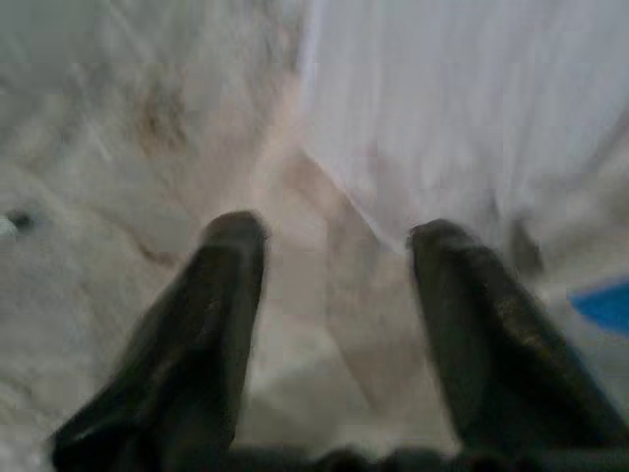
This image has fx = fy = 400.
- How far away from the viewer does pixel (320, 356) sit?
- Roughly 664 mm
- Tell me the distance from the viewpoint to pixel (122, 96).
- Roughly 893 mm
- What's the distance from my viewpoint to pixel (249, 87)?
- Roughly 890 mm
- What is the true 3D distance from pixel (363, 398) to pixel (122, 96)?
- Roughly 813 mm
